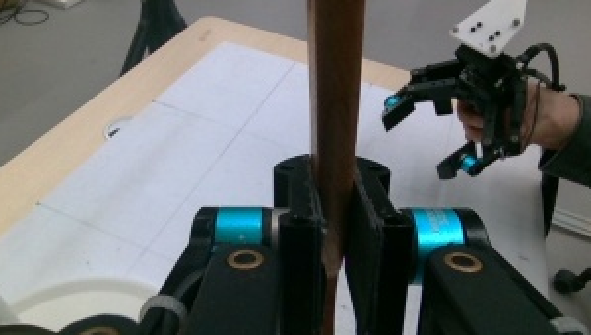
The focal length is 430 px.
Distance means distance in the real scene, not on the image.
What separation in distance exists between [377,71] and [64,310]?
0.556 metres

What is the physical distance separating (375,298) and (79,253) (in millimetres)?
385

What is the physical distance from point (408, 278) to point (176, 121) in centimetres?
50.5

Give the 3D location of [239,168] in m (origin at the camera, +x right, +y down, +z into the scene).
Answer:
(-0.066, 0.001, 0.497)

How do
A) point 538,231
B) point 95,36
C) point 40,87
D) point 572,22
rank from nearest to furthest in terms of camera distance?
point 538,231 → point 40,87 → point 95,36 → point 572,22

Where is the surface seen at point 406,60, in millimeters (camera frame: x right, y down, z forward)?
(520, -504, 2019)

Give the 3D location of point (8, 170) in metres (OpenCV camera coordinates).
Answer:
(-0.326, 0.003, 0.476)

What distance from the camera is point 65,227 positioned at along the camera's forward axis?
0.411 meters

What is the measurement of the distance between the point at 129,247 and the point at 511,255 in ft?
1.276

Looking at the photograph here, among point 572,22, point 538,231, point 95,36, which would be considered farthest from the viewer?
point 572,22

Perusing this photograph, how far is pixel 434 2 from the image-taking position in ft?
8.400

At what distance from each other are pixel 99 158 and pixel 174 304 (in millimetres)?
467

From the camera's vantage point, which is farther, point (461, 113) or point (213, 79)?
point (213, 79)

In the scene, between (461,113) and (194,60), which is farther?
(194,60)

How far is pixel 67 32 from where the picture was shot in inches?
74.11

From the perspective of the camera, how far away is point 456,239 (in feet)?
0.264

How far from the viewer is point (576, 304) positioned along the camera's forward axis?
119.7 cm

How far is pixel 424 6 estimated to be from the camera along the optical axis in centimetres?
249.6

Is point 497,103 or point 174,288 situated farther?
point 497,103

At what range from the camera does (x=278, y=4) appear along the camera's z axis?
2318mm

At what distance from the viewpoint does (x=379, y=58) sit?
2.014 m

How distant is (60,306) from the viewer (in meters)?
0.344

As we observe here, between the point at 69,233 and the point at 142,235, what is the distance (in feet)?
0.227
